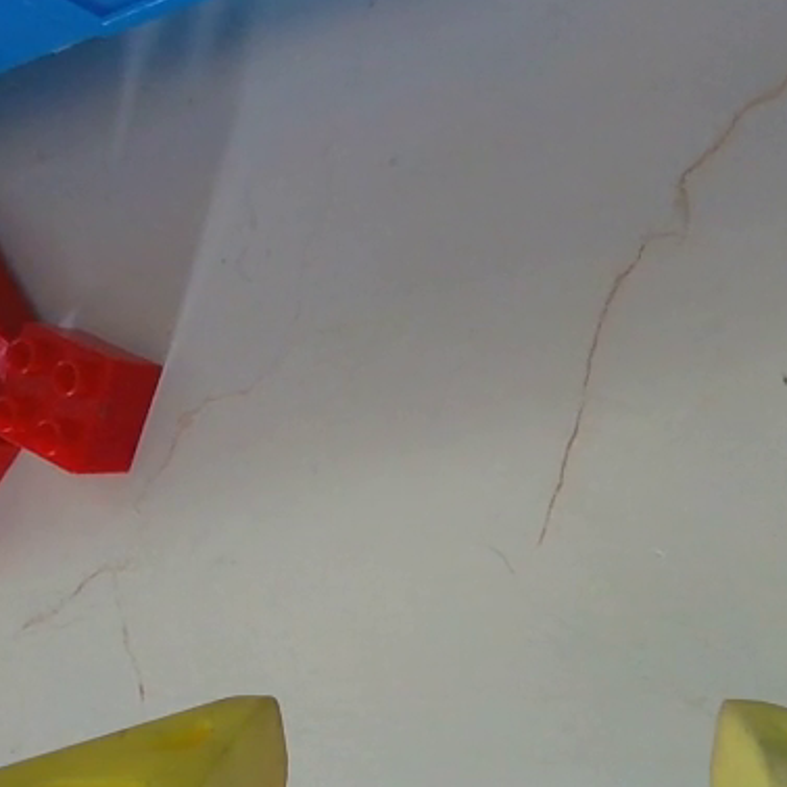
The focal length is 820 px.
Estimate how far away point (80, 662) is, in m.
0.231
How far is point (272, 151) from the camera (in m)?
0.212
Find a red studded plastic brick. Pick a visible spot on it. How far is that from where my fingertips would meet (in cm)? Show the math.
Where the fingertips would meet: at (500, 737), depth ≈ 9.4 cm
Red studded plastic brick: at (78, 397), depth ≈ 20.5 cm
Forward = object depth − fingertip depth = 20.5 − 9.4 = 11.1 cm
Right of the fingertips ≈ -10.4 cm
Down from the fingertips ≈ -4.5 cm
Total distance = √(forward² + right² + down²) = √(11.1² + (-10.4)² + (-4.5)²) = 15.9 cm
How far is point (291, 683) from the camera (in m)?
0.210
